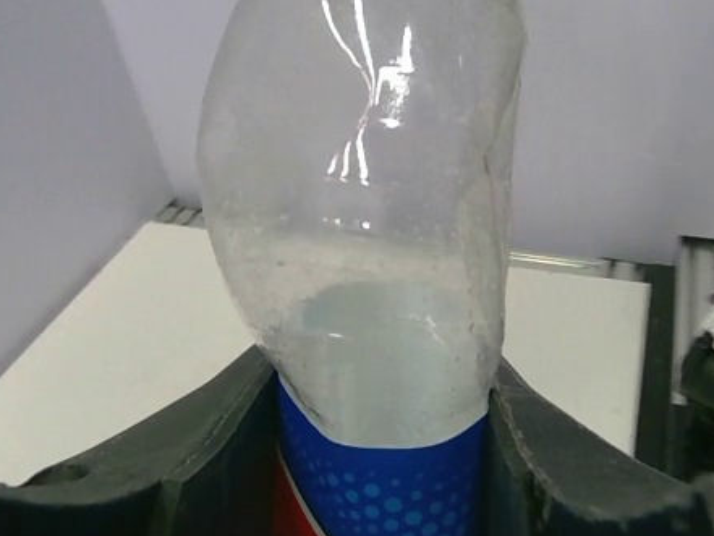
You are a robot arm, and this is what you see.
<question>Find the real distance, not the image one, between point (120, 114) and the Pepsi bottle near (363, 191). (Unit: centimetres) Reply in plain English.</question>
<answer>Roughly 96.3 cm.</answer>
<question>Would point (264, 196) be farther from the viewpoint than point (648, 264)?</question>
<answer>no</answer>
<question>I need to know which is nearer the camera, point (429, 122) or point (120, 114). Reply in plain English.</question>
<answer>Point (429, 122) is closer to the camera.</answer>
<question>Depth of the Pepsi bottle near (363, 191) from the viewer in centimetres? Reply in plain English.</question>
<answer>Estimated at 9.0 cm.</answer>
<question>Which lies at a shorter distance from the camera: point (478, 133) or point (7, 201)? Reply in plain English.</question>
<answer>Point (478, 133) is closer to the camera.</answer>
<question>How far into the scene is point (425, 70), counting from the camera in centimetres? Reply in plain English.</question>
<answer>Looks like 8.9 cm.</answer>
